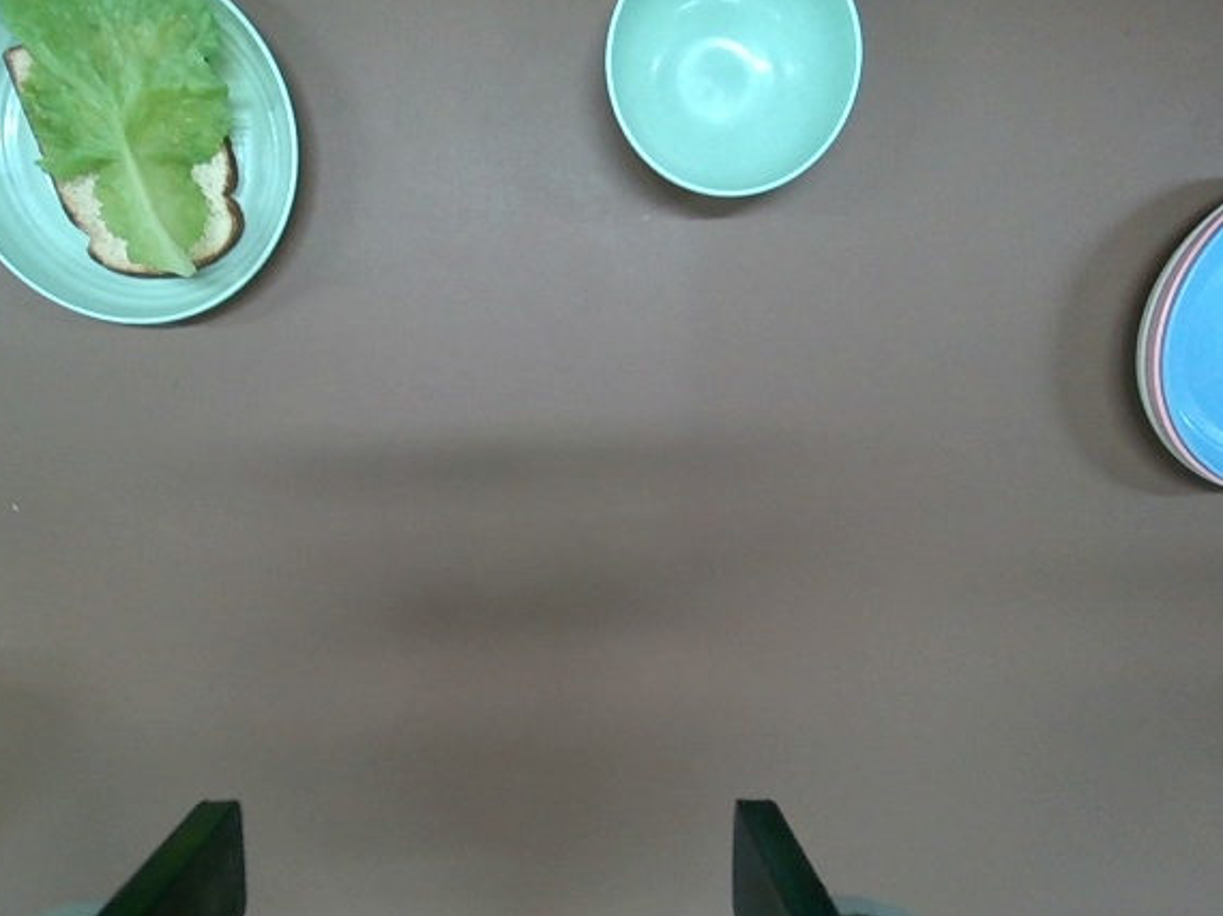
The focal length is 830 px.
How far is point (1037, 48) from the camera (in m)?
0.482
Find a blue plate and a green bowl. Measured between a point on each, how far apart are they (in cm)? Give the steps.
Blue plate: pixel (1191, 333), depth: about 50.6 cm
Green bowl: pixel (734, 76), depth: about 47.2 cm
Gap across the image: about 32.1 cm
Depth gap = 50.6 - 47.2 = 3.4 cm
Straight-line distance = sqrt(gap across the image^2 + depth gap^2) = sqrt(32.1^2 + 3.4^2) = 32.3 cm
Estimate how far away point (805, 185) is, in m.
0.499
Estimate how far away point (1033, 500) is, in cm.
54.6
